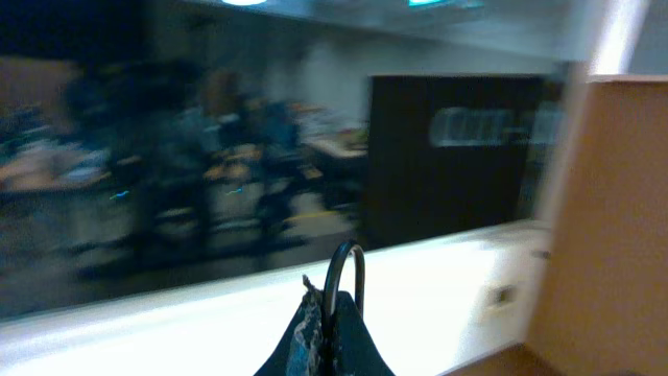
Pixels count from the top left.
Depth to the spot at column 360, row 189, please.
Roughly 668mm.
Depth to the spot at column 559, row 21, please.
Roughly 770mm.
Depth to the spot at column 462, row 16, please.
Roughly 644mm.
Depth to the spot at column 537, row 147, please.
Roughly 875mm.
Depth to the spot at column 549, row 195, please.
Roughly 943mm.
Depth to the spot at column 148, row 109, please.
Roughly 474mm.
